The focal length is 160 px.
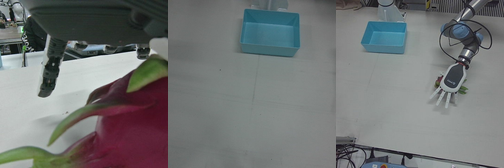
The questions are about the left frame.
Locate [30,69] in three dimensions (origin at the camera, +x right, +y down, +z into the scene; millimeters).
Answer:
(-156, -42, 484)

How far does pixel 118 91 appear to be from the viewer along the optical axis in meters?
0.105

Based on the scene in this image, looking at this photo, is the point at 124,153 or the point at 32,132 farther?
the point at 32,132

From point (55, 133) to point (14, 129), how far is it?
64mm

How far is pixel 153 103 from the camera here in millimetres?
93

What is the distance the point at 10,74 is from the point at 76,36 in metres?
0.408

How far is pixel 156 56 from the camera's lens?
0.095 metres

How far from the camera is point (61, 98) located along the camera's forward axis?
30.1 centimetres

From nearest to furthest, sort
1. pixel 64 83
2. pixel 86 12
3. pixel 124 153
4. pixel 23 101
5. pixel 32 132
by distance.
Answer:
pixel 86 12
pixel 124 153
pixel 32 132
pixel 23 101
pixel 64 83

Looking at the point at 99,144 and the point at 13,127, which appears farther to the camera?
the point at 13,127

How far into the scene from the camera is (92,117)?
0.775 ft

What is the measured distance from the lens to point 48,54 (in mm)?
135

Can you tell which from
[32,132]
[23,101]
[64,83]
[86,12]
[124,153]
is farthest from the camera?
[64,83]

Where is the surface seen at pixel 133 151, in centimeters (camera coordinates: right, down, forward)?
(3.0, 4.2, 9.8)

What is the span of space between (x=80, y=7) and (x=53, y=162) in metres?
0.126

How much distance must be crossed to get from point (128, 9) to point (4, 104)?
28.2 cm

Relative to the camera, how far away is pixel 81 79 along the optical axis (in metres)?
0.385

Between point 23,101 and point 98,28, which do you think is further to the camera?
point 23,101

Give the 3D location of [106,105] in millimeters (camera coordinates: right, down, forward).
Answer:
(14, 14, 100)

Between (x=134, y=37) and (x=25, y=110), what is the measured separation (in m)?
0.231

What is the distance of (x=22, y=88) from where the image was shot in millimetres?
354

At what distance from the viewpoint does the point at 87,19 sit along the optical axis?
0.268ft

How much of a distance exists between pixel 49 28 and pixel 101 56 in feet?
1.645
